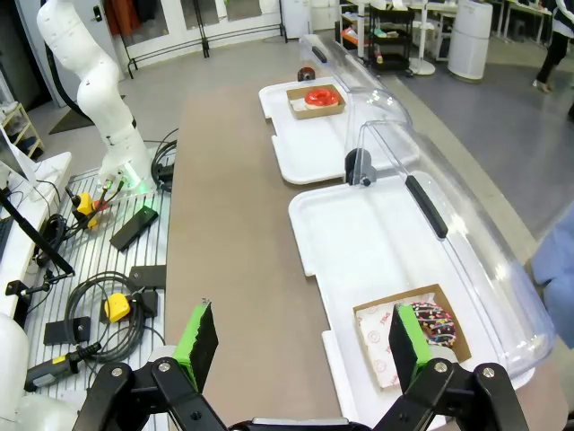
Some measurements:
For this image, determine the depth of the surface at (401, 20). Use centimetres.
About 248.1 centimeters
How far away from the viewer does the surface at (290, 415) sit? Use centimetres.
About 38.6 centimeters
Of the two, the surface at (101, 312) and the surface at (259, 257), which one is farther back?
The surface at (101, 312)
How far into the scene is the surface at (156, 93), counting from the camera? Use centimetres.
About 290.6 centimeters
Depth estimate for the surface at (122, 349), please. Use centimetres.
About 59.5 centimeters
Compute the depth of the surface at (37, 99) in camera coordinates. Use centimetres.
About 348.7 centimeters
